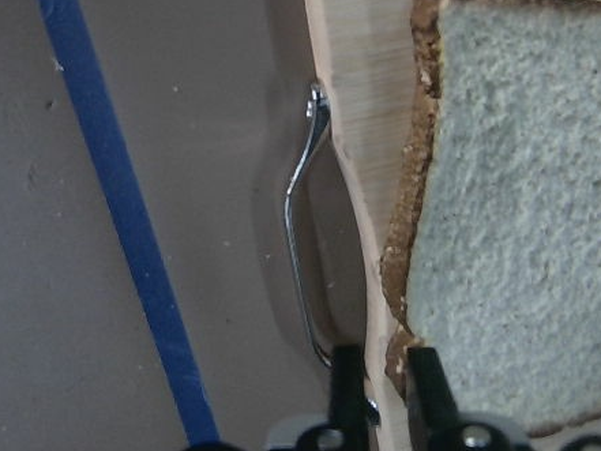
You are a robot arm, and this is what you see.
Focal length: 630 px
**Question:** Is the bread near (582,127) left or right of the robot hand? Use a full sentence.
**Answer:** Relative to the end effector, the bread near (582,127) falls on the right.

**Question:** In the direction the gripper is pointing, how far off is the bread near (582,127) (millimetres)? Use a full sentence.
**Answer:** In the gripper's forward direction, the gap from the tips to the bread near (582,127) measures 19 mm.

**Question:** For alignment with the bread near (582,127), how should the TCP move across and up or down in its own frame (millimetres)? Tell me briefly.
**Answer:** Move the gripper 54 mm right and 64 mm up.

